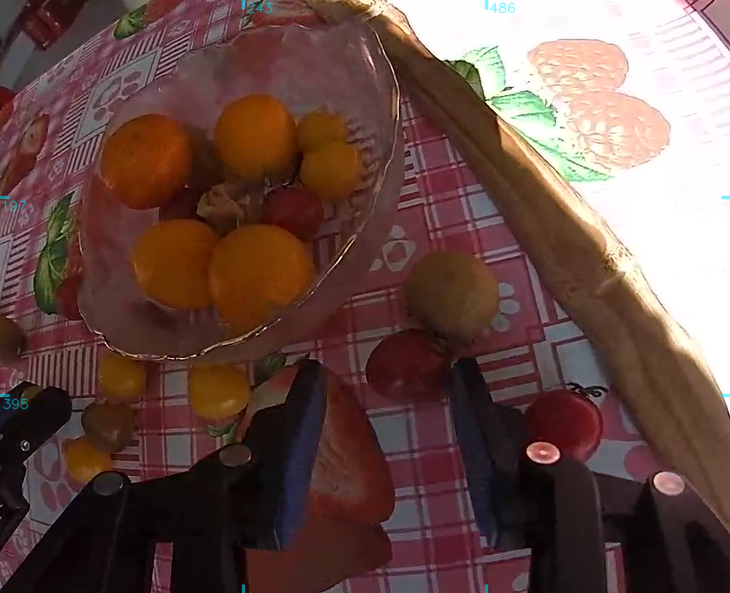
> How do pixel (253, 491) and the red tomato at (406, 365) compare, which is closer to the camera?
The closer one is pixel (253, 491).
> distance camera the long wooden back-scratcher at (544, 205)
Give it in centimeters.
Depth: 12.7 centimeters.
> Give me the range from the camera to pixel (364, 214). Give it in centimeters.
It's 10.1 centimeters away.
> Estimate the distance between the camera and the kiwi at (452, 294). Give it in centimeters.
It's 11.6 centimeters away.
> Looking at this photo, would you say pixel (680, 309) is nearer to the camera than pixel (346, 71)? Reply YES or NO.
YES
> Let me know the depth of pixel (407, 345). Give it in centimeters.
I'd estimate 12.4 centimeters.
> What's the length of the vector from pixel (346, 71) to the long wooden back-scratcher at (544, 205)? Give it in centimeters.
Just about 8.1 centimeters.
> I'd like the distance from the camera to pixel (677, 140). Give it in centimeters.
12.5 centimeters from the camera.
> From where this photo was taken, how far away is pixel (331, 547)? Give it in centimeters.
The depth is 12.0 centimeters.
